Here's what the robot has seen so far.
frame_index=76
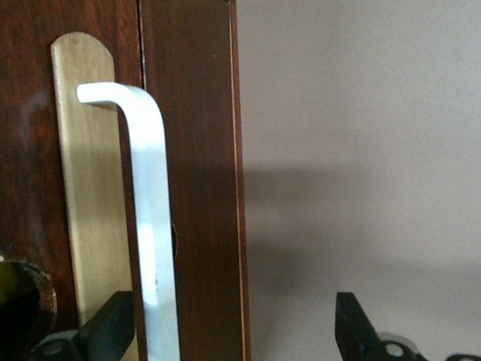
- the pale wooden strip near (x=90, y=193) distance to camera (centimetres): 14.7
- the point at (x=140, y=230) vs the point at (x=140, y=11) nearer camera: point at (x=140, y=230)
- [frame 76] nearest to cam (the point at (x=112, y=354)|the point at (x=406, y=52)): point at (x=112, y=354)
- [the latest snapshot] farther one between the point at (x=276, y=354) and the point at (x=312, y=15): point at (x=276, y=354)
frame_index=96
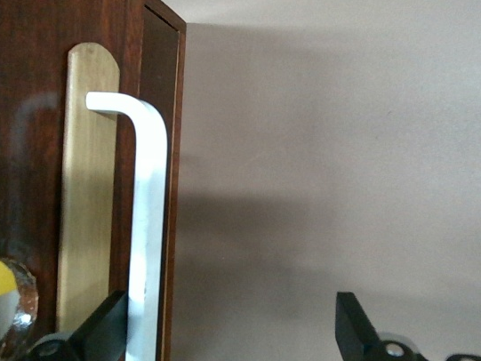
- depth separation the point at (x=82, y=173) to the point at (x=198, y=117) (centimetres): 15.6
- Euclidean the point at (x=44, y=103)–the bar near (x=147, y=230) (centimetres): 6.1
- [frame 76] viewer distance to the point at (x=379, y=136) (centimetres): 23.8
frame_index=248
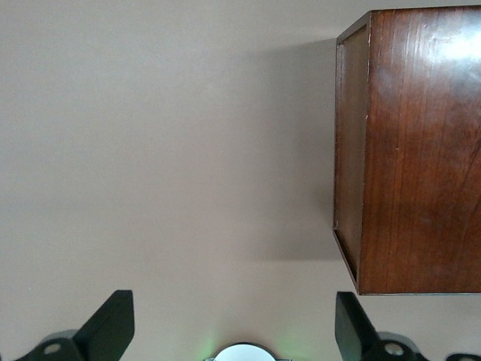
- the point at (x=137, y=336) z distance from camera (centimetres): 74.6
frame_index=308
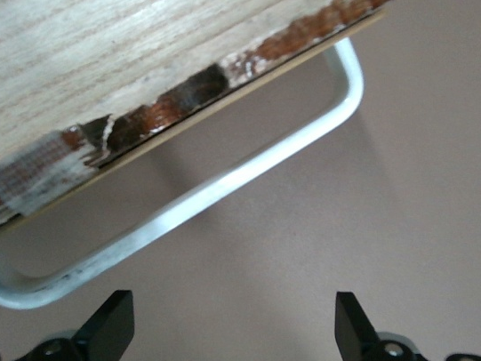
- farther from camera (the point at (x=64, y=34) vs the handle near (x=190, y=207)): point at (x=64, y=34)
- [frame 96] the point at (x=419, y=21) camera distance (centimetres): 24.0
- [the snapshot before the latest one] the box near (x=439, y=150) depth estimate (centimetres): 38.5
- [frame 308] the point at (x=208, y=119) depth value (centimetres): 27.7
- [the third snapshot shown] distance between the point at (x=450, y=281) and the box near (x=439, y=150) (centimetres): 17.3
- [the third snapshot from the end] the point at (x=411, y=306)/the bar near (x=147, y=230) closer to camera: bar near (x=147, y=230)
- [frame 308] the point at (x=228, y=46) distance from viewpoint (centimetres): 9.5
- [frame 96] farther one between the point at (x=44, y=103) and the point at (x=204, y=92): point at (x=204, y=92)
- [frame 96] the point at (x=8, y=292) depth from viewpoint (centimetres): 14.8
